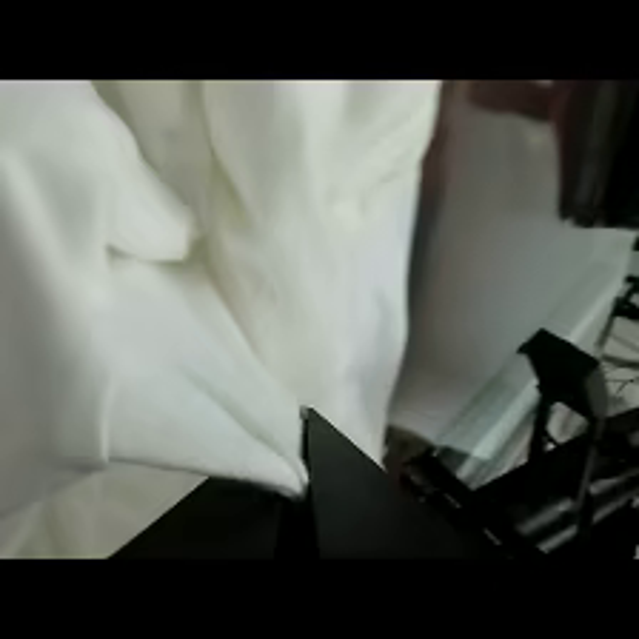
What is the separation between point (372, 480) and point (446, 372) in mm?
515

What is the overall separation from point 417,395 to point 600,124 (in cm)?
40.4

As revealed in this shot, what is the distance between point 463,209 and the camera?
566mm

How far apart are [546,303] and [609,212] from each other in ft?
0.42

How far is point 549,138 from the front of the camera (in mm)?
701

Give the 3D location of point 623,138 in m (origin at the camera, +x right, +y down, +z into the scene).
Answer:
(0.368, -0.218, 0.775)

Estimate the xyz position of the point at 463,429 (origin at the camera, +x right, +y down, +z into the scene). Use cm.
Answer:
(17.1, 10.2, 70.7)

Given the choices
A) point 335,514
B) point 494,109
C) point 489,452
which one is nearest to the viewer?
point 335,514

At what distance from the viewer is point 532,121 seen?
2.119ft

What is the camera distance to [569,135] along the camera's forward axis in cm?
73.6

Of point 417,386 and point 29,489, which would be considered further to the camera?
point 417,386

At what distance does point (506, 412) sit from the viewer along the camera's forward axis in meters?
0.81

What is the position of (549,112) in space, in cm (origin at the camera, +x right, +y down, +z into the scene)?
(24.9, -21.7, 68.0)

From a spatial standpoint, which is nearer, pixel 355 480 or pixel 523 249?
pixel 355 480

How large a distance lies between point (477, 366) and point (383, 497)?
0.60 m

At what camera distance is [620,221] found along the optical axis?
0.81 m

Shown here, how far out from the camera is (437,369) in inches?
24.21

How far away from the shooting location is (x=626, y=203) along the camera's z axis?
2.578 feet

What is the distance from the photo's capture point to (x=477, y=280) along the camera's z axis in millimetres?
640

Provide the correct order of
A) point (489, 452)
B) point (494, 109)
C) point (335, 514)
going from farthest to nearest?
point (489, 452) > point (494, 109) > point (335, 514)

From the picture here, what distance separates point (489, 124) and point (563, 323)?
45.4 centimetres

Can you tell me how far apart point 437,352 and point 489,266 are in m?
0.11

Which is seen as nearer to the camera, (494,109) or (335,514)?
(335,514)
